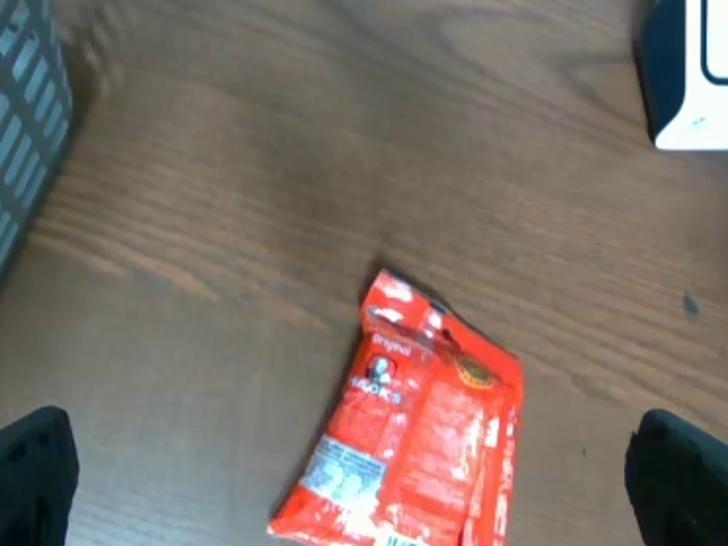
Straight-line range from the fingertips to the red snack packet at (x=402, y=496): 29.6 cm.
